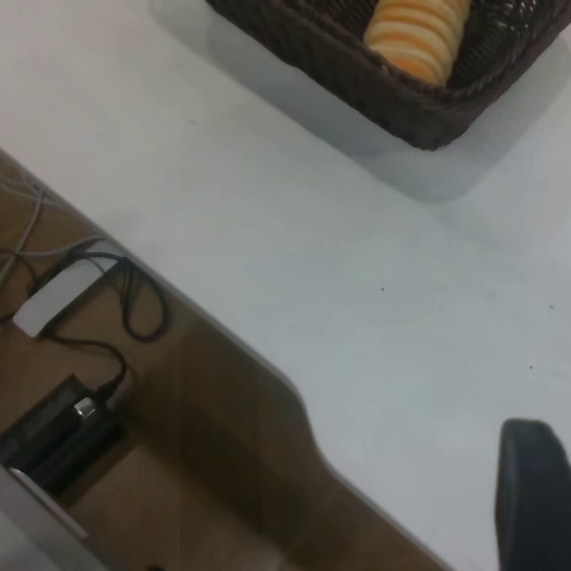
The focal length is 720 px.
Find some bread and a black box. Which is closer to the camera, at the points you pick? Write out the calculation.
Bread: pixel (418, 29), depth ≈ 48.3 cm
Black box: pixel (52, 434), depth ≈ 115.3 cm
Depths: 48.3 < 115.3
Answer: bread
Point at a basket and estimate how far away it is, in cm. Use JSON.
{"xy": [333, 49], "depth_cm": 43.5}
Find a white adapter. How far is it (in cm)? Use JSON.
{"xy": [58, 296], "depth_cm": 133.7}
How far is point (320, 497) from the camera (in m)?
1.20
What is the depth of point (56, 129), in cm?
50.4
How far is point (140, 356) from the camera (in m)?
1.30
